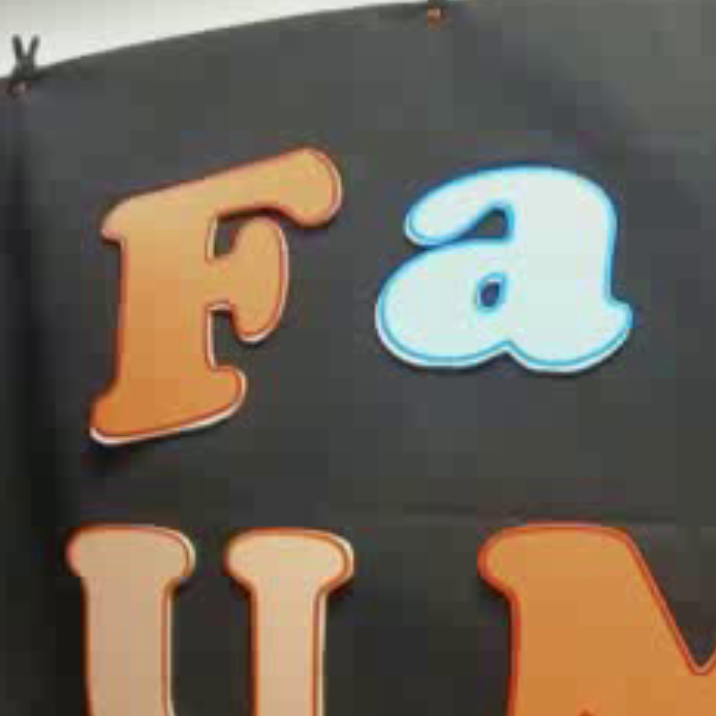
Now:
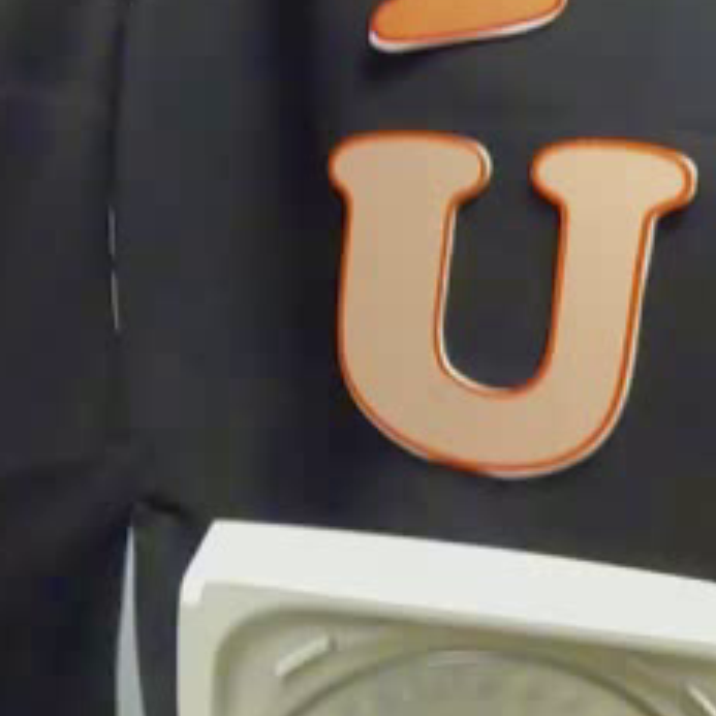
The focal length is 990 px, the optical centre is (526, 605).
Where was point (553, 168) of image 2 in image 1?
[241, 556]
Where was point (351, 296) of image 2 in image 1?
[95, 675]
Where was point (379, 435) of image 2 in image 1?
out of view
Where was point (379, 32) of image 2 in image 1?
[98, 426]
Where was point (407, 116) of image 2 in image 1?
[126, 508]
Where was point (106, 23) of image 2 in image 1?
out of view
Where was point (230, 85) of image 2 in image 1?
out of view
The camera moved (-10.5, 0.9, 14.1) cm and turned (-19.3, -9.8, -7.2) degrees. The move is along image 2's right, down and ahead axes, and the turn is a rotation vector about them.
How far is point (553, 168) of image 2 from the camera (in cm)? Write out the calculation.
Match in image 1: (241, 556)
Lens distortion: too large to triangulate
Depth ≈ 69.1 cm
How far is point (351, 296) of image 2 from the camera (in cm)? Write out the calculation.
Match in image 1: (95, 675)
Lens distortion: too large to triangulate
Depth ≈ 81.2 cm
